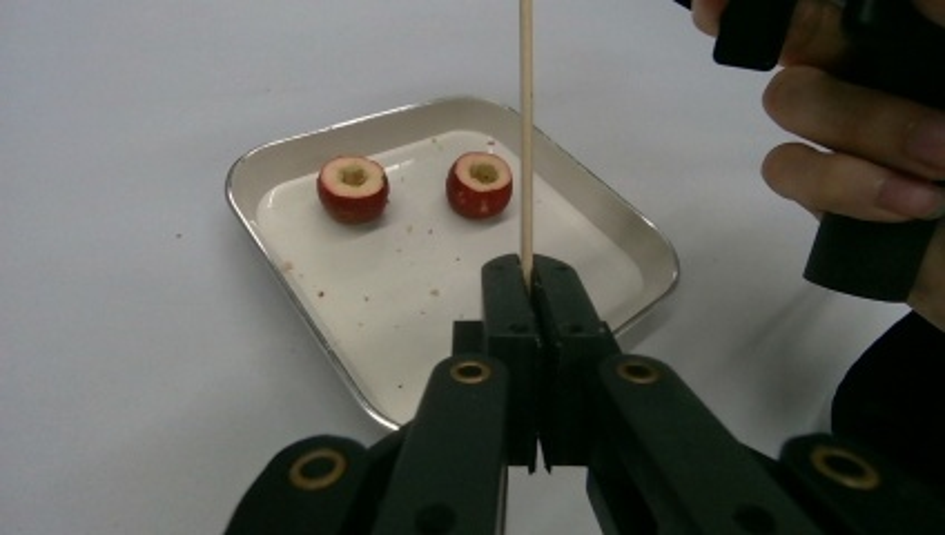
Query: What is the depth value of the metal tray @ [380, 279]? In cm, please.
Result: around 19.1 centimeters
Query: Looking at the picture, what's the actual width of the red cored fruit @ [480, 172]? In cm, please.
Result: around 2.8 centimeters
Query: In this picture, how far from the camera is the red cored fruit @ [480, 172]? In cm, please.
Result: around 22.0 centimeters
